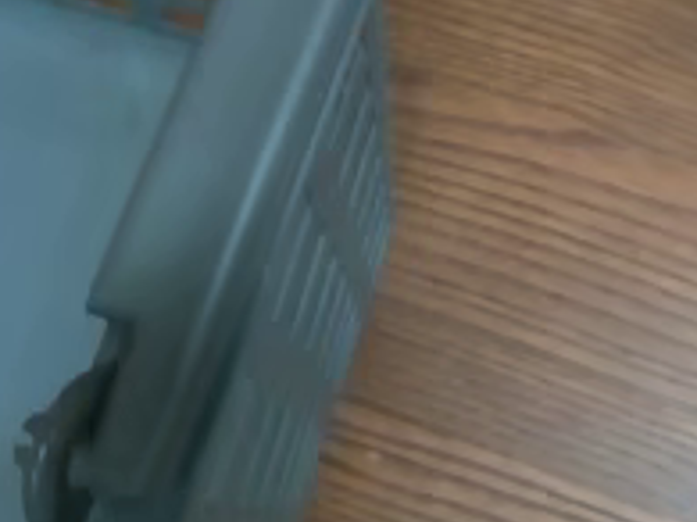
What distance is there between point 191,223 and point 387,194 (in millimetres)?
218

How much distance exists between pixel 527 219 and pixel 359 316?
0.071 metres

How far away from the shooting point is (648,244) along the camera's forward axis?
40.3cm

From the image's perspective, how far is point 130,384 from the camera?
0.517ft

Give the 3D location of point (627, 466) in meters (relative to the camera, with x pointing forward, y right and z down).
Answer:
(0.386, 0.095, 0.070)

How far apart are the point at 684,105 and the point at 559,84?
0.152 ft

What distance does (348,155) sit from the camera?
29.3cm

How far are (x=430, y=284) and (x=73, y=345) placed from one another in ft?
0.399

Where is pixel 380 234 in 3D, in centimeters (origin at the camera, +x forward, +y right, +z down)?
(38.3, 1.2, -0.8)

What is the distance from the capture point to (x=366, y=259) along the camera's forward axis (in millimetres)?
371

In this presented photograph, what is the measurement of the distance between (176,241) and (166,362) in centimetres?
1.6

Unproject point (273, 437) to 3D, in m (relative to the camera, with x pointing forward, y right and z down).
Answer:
(0.297, -0.018, 0.045)

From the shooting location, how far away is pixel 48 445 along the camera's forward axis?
156 mm

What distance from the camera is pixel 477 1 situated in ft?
1.431

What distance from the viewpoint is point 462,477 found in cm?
39.5

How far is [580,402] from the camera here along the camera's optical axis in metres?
0.394

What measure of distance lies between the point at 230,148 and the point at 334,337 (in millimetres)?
192

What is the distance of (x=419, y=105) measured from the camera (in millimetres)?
430
